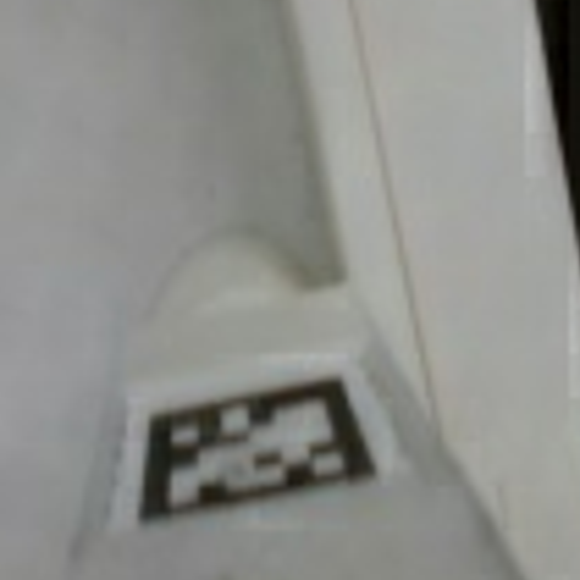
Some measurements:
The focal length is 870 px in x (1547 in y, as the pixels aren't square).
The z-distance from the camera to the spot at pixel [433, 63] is 0.114 m.
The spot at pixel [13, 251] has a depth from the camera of 0.138 m.
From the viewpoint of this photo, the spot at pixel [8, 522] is 0.143 m away.
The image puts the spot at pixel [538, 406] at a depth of 0.120 m.
